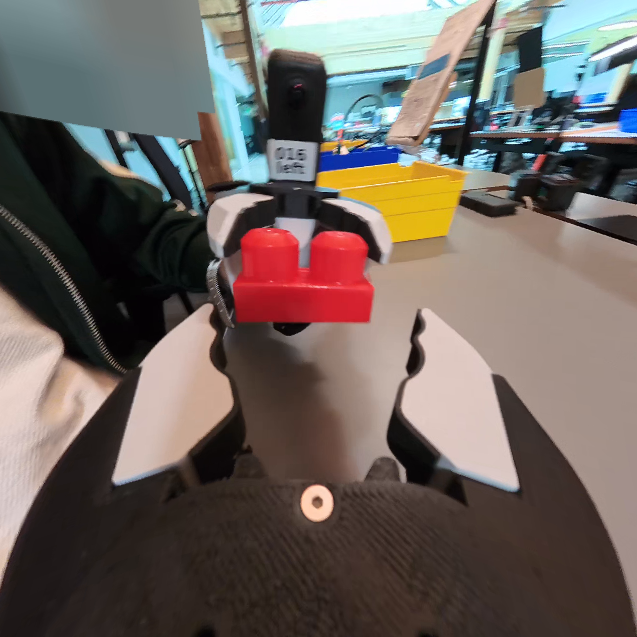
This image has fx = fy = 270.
[request] Find which of the spot at pixel (x=44, y=437) and the spot at pixel (x=625, y=331) lies farther from the camera.
[reply] The spot at pixel (x=625, y=331)
[request] Please estimate how far the spot at pixel (x=44, y=437) lies from the spot at pixel (x=618, y=333).
[reply] 47.1cm
[request] In this picture, how far from the camera is the spot at pixel (x=505, y=97)?
[reply] 284.3cm
[request] Camera distance of the spot at pixel (x=297, y=613)?
[reply] 3.8cm
